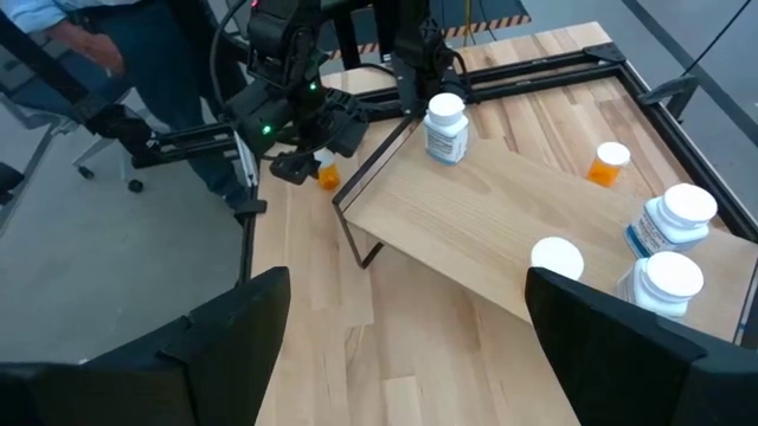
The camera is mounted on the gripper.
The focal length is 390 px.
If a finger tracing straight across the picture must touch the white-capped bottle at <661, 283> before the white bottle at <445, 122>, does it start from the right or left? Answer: right
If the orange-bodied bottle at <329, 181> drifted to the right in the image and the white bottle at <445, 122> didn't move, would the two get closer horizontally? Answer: yes
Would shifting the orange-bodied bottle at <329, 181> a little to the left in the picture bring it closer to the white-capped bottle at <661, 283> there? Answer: no
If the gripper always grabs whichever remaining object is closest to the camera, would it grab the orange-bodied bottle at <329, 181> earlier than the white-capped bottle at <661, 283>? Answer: no
